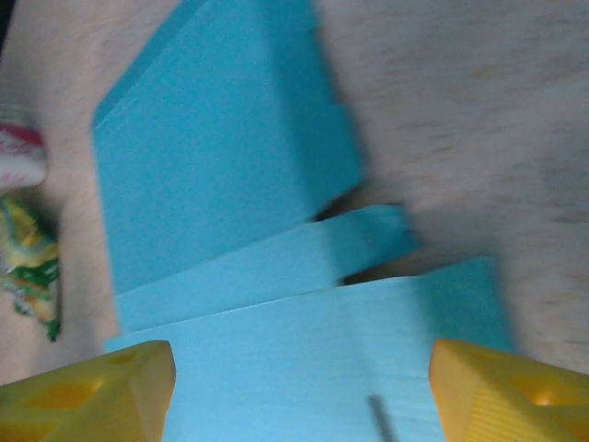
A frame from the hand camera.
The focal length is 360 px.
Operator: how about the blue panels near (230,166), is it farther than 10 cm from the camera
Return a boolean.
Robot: True
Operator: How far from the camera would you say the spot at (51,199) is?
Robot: About 38.3 cm.
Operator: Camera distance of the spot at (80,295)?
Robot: 35.9 cm from the camera.
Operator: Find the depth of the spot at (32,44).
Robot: I'd say 38.2 cm.
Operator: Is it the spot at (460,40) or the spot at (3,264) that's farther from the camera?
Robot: The spot at (3,264), I'd say.
